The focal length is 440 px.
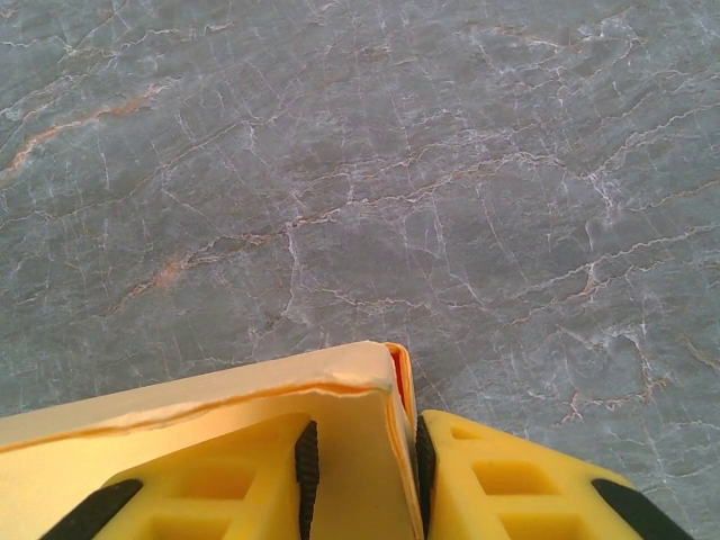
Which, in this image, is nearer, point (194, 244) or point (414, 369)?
point (414, 369)

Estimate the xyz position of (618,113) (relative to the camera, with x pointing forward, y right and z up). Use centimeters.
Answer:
(21.2, 12.3, 7.4)

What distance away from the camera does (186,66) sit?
240 millimetres

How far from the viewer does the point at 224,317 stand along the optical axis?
205mm

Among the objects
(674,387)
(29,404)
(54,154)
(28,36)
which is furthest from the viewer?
(28,36)

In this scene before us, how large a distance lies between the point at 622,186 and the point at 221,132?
199mm

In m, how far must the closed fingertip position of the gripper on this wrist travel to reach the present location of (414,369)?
0.102

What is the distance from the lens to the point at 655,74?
21.5cm

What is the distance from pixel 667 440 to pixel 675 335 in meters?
0.043

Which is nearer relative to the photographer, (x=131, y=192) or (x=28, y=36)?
(x=131, y=192)

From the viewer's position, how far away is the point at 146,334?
20.7cm

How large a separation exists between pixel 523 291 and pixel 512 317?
1.3cm

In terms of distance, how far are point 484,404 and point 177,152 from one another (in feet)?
0.638

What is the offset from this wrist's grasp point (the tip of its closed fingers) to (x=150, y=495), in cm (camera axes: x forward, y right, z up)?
(-3.4, -3.0, 0.4)

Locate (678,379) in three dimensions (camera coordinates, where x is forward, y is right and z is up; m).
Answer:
(0.182, 0.131, -0.047)

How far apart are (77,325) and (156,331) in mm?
41

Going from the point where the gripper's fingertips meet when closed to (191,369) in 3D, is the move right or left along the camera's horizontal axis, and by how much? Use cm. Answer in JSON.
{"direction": "left", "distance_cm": 8.0}

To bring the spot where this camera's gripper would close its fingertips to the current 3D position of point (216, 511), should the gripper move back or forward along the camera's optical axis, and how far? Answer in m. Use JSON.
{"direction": "back", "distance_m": 0.036}

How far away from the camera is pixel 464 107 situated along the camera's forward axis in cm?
22.0

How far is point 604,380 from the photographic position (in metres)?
0.184

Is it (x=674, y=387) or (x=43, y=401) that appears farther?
(x=43, y=401)

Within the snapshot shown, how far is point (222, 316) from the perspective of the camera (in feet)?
0.674

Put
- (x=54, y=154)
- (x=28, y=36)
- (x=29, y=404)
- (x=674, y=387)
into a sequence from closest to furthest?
(x=674, y=387)
(x=29, y=404)
(x=54, y=154)
(x=28, y=36)

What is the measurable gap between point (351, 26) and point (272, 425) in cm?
22.3

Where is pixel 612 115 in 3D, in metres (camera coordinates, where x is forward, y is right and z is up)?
(0.212, 0.120, 0.073)

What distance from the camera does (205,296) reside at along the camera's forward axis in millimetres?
209

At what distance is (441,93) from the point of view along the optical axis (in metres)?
0.222
